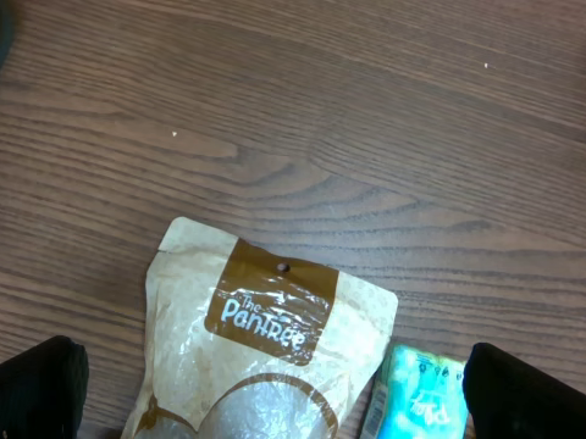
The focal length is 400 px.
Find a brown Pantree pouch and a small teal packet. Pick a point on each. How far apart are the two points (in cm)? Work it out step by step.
Brown Pantree pouch: pixel (269, 327), depth ≈ 22.9 cm
Small teal packet: pixel (419, 410), depth ≈ 22.9 cm
Difference across the image ≈ 10.0 cm
Depth difference = 22.9 − 22.9 = 0.0 cm
Total distance = √(difference across the image² + depth difference²) = √(10.0² + 0.0²) = 10.0 cm
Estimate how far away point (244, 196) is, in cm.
26.7
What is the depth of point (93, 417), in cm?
23.6
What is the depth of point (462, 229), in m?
0.279
